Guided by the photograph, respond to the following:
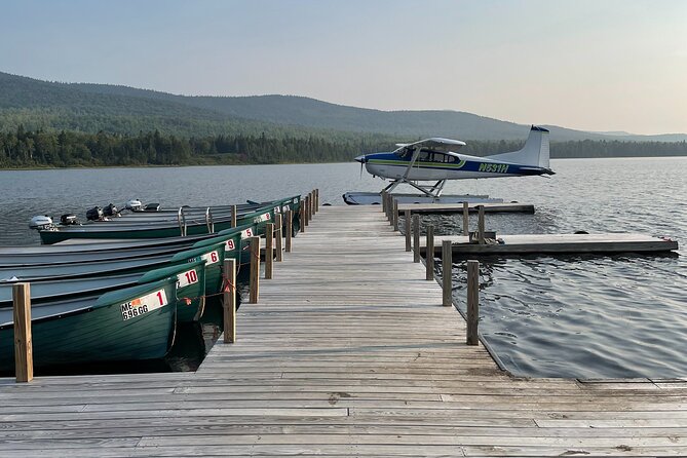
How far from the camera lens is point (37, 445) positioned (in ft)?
13.6

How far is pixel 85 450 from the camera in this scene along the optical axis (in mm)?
4074

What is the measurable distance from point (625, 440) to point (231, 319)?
12.7 ft

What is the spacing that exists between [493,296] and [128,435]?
29.2 ft

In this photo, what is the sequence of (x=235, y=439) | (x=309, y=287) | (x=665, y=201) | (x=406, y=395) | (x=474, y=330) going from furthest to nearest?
1. (x=665, y=201)
2. (x=309, y=287)
3. (x=474, y=330)
4. (x=406, y=395)
5. (x=235, y=439)

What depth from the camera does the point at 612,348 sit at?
8.83 meters

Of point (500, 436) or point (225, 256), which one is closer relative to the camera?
point (500, 436)

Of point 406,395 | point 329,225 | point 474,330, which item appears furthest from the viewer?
point 329,225

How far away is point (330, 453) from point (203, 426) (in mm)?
987

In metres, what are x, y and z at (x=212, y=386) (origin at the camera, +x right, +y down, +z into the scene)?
(-1.10, 1.32, 5.21)

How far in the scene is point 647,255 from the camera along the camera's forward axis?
1573 cm

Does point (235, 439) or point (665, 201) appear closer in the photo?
point (235, 439)

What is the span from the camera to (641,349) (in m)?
8.80

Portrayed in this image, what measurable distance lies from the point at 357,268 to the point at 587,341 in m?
4.03

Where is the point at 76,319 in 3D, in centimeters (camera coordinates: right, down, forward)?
(-296, 101, 692)

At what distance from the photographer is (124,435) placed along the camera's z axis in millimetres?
4277

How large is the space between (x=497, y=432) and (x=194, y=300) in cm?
552

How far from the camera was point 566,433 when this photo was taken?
14.0ft

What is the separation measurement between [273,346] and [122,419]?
206 centimetres

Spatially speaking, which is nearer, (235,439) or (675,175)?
(235,439)

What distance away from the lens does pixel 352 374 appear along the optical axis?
217 inches

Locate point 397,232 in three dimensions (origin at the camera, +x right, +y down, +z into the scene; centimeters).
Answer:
(145, 10, 1662)

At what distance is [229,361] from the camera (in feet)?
19.3
